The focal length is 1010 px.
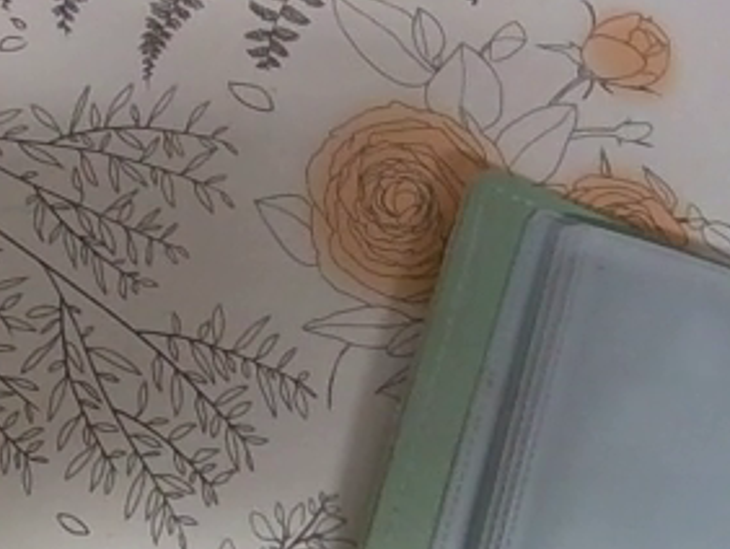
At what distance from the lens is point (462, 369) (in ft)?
0.600

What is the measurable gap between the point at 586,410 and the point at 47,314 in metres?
0.097

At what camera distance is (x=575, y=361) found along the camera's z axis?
18.5 cm

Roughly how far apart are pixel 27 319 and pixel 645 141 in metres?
0.125

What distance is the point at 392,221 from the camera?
19.2 centimetres

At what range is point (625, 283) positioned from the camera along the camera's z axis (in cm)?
18.5

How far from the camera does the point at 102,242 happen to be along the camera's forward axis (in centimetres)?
17.9

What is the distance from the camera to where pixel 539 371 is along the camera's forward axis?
0.184m

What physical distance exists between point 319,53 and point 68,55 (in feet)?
0.159

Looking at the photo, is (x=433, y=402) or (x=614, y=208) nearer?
(x=433, y=402)

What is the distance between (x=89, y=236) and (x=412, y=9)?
0.079 m

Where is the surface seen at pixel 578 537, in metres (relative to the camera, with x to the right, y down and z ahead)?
(0.036, 0.045, 0.182)

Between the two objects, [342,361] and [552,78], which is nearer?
[342,361]

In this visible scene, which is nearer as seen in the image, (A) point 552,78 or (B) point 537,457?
(B) point 537,457

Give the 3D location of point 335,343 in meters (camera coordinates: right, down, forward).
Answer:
(-0.006, 0.012, 0.185)

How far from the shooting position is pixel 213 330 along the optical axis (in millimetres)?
180

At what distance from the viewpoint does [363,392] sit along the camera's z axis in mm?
185

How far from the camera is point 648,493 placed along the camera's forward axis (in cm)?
18.5

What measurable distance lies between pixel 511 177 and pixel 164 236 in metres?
0.067

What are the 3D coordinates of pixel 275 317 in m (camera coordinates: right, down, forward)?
(-0.017, 0.008, 0.184)

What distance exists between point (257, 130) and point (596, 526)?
0.305 feet
